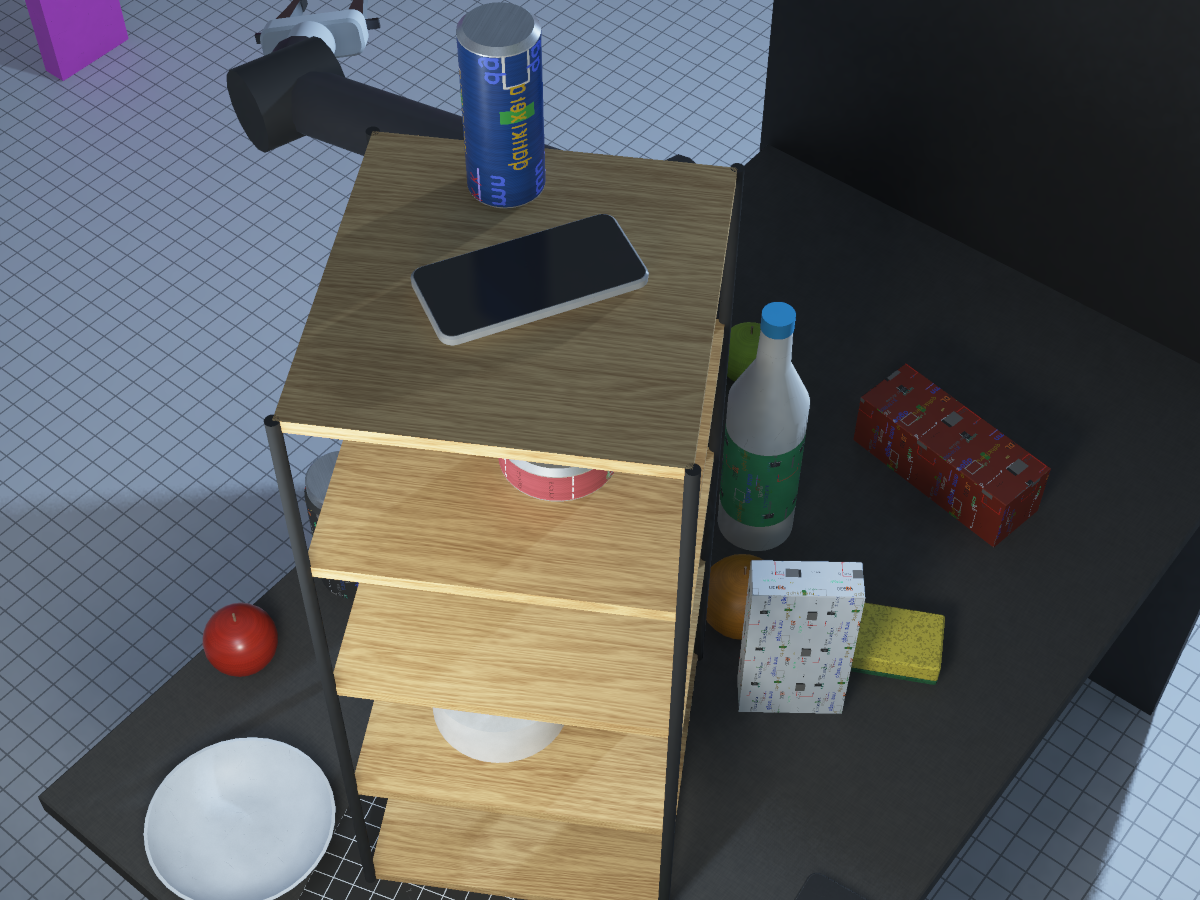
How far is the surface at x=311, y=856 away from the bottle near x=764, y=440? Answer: My estimate is 2 feet.
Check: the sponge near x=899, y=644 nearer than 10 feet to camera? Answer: yes
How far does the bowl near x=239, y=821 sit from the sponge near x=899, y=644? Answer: About 2 feet.
